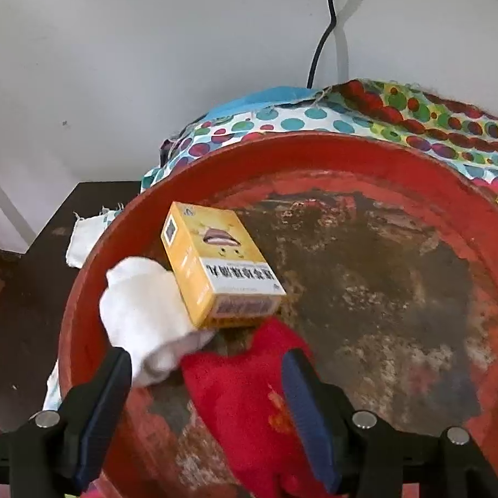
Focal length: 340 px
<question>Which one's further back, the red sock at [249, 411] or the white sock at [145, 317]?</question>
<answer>The white sock</answer>
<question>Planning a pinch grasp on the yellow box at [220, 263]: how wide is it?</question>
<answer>Approximately 5.7 centimetres</answer>
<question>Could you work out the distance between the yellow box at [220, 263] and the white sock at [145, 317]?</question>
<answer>Approximately 5.2 centimetres</answer>
